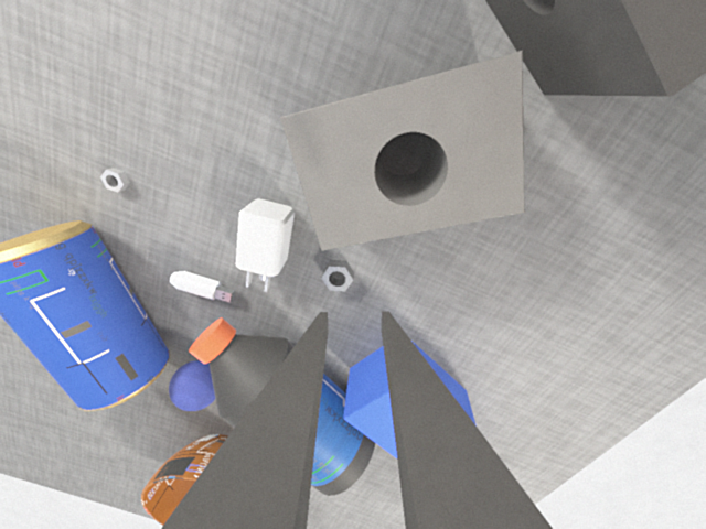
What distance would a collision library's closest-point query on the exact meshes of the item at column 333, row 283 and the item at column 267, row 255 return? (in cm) 2.7 cm.
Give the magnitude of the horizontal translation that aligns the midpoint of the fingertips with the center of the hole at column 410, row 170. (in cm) 5.4 cm.
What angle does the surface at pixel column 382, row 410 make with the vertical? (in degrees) 90 degrees.
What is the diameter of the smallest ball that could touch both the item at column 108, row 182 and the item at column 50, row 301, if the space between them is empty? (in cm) 2.8 cm.
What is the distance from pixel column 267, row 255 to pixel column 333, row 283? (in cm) 5.4 cm.
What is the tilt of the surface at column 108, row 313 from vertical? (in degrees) 16 degrees.
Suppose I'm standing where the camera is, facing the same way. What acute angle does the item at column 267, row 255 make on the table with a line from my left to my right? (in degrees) 77 degrees.
